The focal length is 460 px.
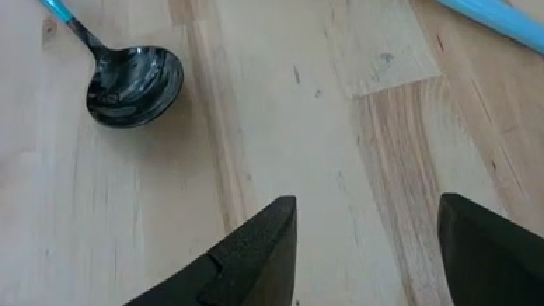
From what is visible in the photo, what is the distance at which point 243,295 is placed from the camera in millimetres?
64

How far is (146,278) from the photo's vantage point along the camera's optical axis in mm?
172

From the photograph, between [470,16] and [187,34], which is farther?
[187,34]

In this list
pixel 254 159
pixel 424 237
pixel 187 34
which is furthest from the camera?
pixel 187 34

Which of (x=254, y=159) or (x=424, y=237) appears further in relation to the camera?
(x=254, y=159)

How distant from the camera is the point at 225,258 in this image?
75 millimetres

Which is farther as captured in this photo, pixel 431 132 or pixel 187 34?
pixel 187 34

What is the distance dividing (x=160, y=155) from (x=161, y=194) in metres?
0.02

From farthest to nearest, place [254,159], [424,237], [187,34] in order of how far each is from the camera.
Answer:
[187,34]
[254,159]
[424,237]

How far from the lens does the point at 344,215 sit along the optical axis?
0.17m

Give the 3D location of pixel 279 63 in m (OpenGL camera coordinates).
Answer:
(0.004, 0.039, -0.201)

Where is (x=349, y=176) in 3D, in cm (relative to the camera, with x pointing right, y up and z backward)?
(3.0, -0.9, -17.3)

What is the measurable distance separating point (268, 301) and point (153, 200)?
11.6 centimetres

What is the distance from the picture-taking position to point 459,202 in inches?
3.77

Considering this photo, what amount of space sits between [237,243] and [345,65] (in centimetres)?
13.1

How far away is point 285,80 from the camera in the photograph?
0.20 m

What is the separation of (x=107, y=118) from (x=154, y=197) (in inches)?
1.48

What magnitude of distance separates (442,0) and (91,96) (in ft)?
0.51

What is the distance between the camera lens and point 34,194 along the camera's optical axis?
0.20 meters

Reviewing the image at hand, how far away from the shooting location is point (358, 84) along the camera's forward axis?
189 millimetres

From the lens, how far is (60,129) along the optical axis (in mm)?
208

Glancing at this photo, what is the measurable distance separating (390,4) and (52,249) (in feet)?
0.57

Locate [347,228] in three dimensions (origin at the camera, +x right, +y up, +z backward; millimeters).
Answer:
(28, -27, -164)
